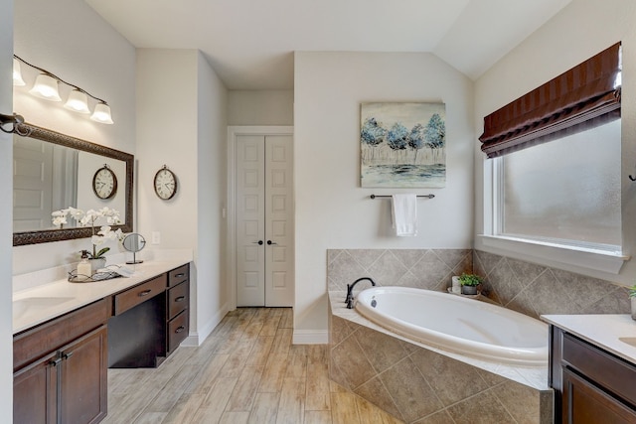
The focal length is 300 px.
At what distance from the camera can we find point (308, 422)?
1.82m

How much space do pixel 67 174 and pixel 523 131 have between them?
327 centimetres

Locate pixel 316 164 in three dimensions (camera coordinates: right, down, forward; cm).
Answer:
(-1, -46, 293)

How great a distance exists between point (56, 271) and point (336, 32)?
2783 millimetres

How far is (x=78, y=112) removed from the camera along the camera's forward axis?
2197mm

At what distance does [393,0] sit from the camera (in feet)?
7.34

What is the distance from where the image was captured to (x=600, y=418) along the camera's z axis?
1.06 meters

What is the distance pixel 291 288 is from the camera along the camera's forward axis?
3990mm

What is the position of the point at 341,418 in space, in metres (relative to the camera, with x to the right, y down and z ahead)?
(0.14, 1.27, 1.85)

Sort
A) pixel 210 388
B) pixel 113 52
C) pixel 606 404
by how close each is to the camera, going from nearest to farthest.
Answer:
pixel 606 404 → pixel 210 388 → pixel 113 52

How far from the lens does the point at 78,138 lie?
219cm

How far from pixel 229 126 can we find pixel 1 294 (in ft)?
10.5

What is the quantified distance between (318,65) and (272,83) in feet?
3.11

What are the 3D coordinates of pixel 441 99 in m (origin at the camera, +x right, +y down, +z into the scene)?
(1.21, -1.10, 2.95)

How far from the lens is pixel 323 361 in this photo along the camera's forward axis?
257 centimetres

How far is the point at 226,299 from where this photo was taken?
372cm

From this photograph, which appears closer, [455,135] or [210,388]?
[210,388]

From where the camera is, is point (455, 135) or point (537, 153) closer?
point (537, 153)

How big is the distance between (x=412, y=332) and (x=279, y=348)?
1455mm

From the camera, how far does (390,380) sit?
6.20ft

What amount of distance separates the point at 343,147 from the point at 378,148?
334 mm

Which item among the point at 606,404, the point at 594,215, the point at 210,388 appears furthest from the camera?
the point at 210,388

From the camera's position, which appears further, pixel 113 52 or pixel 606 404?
pixel 113 52
